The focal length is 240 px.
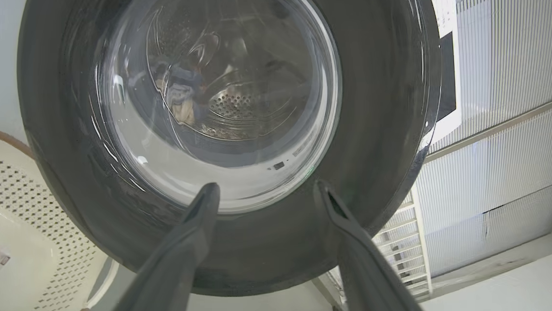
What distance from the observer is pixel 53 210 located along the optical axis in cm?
40.2

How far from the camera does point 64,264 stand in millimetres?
408

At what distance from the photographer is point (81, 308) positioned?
324 millimetres

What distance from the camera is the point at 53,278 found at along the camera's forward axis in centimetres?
39.1

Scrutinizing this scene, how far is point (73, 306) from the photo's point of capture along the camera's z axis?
0.331m

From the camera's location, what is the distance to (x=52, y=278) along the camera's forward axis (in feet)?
1.285

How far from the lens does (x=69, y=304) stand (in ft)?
1.102

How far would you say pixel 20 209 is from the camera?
38.6 centimetres

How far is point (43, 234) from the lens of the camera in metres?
0.414
